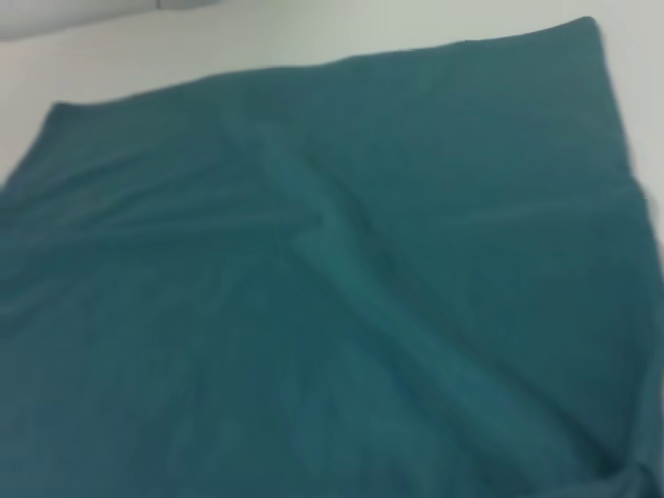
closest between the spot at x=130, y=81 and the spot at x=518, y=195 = The spot at x=518, y=195.
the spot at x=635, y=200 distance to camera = 14.3 inches.
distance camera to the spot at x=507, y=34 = 21.4 inches.
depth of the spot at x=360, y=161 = 18.1 inches.
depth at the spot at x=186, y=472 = 12.0 inches.
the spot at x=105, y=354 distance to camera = 15.0 inches.
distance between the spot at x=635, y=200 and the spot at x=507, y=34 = 9.5 inches.
